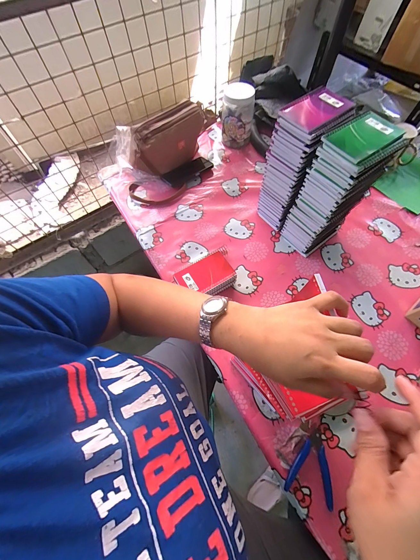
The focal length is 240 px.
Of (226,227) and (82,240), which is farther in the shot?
(82,240)

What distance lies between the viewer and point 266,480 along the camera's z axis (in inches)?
38.40

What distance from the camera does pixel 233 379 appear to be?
520 mm

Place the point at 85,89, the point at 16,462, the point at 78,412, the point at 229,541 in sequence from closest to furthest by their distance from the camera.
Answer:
the point at 16,462, the point at 78,412, the point at 229,541, the point at 85,89

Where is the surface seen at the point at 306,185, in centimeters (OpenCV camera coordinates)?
(20.5, -20.1, 51.0)

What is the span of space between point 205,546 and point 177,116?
866mm

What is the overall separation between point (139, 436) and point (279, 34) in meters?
1.231

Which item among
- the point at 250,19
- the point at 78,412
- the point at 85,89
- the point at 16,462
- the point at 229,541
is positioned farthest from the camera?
the point at 250,19

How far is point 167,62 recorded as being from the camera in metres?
0.724

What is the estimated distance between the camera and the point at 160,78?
740 mm

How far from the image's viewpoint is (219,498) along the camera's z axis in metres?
0.237

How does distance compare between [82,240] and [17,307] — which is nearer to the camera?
[17,307]

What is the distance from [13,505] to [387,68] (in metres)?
1.239

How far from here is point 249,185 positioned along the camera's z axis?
2.533ft

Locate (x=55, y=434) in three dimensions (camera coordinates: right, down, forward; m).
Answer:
(-0.109, 0.110, 0.171)

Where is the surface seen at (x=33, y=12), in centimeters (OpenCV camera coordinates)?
(-35.1, -53.0, 47.9)

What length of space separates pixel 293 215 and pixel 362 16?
764mm

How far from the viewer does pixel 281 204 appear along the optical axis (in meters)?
0.617

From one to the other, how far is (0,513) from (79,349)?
5.00 inches

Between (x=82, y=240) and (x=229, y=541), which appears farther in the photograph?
(x=82, y=240)

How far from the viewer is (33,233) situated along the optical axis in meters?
0.836

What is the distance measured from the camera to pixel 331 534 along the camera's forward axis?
0.404m

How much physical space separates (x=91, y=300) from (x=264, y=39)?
1080mm
